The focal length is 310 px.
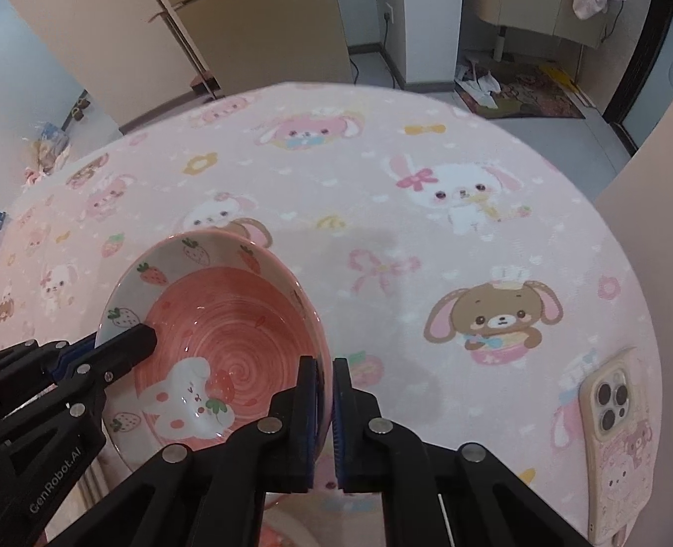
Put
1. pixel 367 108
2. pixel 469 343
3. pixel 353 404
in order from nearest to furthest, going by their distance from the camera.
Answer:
pixel 353 404 → pixel 469 343 → pixel 367 108

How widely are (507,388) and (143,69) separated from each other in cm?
188.0

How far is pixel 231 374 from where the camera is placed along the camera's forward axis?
0.149 meters

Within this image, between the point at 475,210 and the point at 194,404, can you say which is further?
the point at 475,210

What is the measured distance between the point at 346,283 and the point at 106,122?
2.583m

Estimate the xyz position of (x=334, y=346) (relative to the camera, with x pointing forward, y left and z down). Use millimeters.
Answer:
(177, 1, 43)

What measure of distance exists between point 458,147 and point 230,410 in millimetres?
243

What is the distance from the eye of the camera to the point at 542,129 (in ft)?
3.485

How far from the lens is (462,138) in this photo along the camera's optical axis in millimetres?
219

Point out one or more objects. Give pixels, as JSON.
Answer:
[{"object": "cartoon case", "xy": [616, 447]}]

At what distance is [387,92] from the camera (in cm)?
24.8

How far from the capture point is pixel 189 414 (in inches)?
5.45

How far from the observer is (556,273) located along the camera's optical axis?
0.564ft

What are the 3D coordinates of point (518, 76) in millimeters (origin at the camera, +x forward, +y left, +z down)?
(1206, -1028, -1103)

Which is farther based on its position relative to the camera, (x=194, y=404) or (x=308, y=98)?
(x=308, y=98)

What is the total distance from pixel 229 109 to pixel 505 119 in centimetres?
131.3

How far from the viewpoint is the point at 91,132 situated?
5.454 feet

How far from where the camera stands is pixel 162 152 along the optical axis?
26.6cm
